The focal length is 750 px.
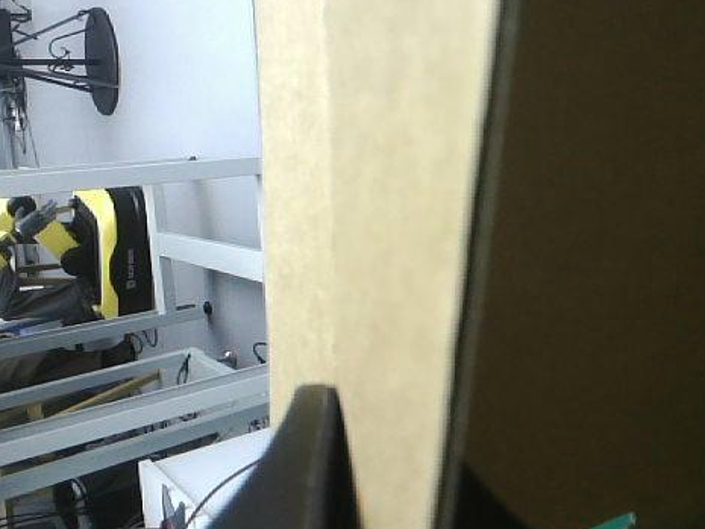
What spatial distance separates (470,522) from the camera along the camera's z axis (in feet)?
0.254

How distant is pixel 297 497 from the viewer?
8.2cm

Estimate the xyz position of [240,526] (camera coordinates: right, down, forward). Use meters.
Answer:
(-0.011, 0.026, 0.077)

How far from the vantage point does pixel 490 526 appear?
7.6 centimetres

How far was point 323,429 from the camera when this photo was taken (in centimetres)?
9.7

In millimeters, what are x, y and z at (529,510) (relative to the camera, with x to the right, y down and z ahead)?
(42, 58, 181)

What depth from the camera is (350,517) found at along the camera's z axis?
0.091m

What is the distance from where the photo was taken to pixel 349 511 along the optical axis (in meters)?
0.092

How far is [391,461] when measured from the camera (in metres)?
0.081

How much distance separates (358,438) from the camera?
0.088m

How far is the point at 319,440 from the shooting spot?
95 millimetres
